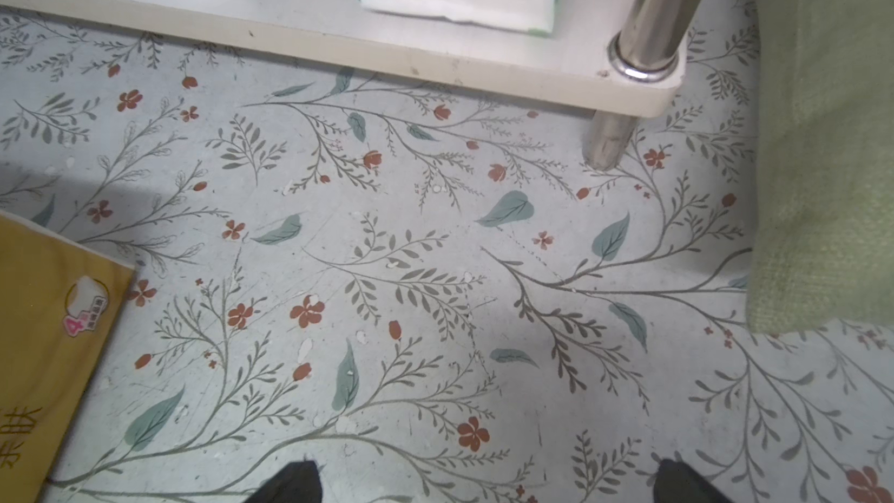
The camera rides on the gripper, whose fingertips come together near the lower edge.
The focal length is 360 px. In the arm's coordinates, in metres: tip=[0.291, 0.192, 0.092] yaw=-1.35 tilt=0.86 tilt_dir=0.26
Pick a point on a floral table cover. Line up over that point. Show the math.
Floral table cover: at (438, 310)
Spot straight below the gripper: (494, 467)
Error right in the picture ≈ -0.030 m
Error up in the picture ≈ 0.070 m
Picture right, in the arm's axes = (cos(yaw), sin(yaw)) = (cos(-1.35), sin(-1.35)) = (0.219, -0.976)
Picture up, in the arm's axes = (-sin(yaw), cos(yaw)) = (0.976, 0.219)
Move = error right * picture right + error up * picture up = -0.030 * (0.219, -0.976) + 0.070 * (0.976, 0.219) = (0.062, 0.045) m
Target = tip + move = (0.291, 0.192) + (0.062, 0.045) = (0.353, 0.237) m
Distance to move = sqrt(0.062^2 + 0.045^2) = 0.077 m
Lined up to begin with (within 0.02 m)? 0.077 >= 0.02, so no
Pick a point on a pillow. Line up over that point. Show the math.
Pillow: at (882, 242)
Spot straight below the gripper: (494, 467)
Error right in the picture ≈ 0.121 m
Error up in the picture ≈ 0.064 m
Picture right, in the arm's axes = (cos(yaw), sin(yaw)) = (cos(-1.35), sin(-1.35)) = (0.219, -0.976)
Picture up, in the arm's axes = (-sin(yaw), cos(yaw)) = (0.976, 0.219)
Move = error right * picture right + error up * picture up = 0.121 * (0.219, -0.976) + 0.064 * (0.976, 0.219) = (0.089, -0.104) m
Target = tip + move = (0.291, 0.192) + (0.089, -0.104) = (0.380, 0.088) m
Distance to move = sqrt(0.089^2 + (-0.104)^2) = 0.137 m
Lined up to begin with (within 0.02 m)? 0.137 >= 0.02, so no
